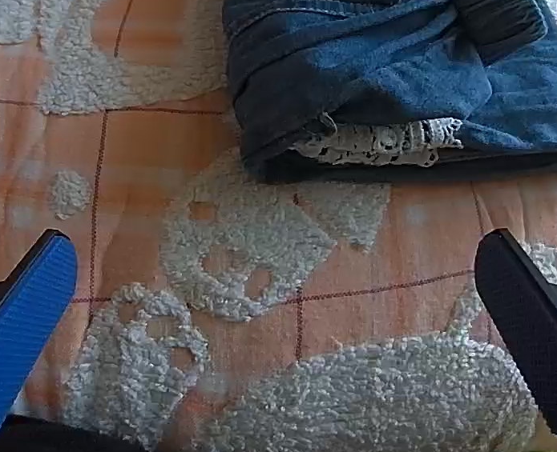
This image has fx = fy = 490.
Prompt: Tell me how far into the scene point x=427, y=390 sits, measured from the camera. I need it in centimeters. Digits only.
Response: 18.8

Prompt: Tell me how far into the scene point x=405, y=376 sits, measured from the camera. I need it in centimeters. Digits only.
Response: 18.7

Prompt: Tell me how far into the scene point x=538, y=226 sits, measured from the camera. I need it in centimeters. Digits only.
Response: 20.8

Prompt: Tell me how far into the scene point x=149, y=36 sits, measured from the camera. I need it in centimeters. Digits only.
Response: 20.9

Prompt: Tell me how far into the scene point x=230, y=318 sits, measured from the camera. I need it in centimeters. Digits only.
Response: 18.2

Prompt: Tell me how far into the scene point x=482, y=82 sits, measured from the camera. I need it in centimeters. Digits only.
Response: 16.4

